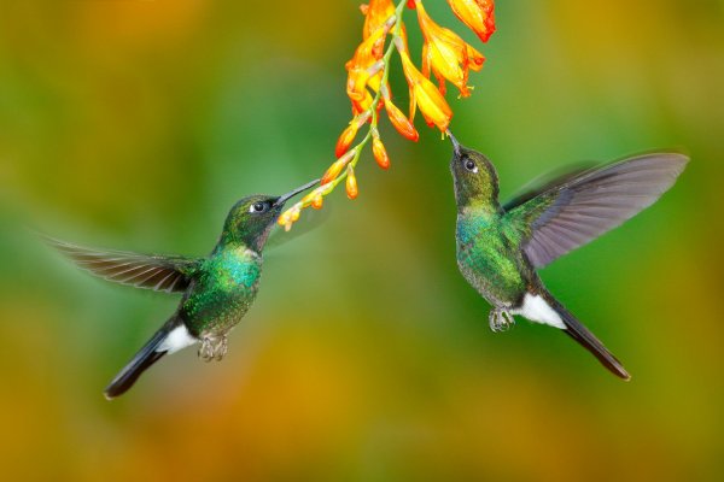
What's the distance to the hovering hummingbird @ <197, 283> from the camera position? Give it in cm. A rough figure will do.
46 cm
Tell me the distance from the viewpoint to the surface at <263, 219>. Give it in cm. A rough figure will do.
42 cm
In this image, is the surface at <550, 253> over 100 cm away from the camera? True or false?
false
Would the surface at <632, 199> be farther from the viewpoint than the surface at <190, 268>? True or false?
false
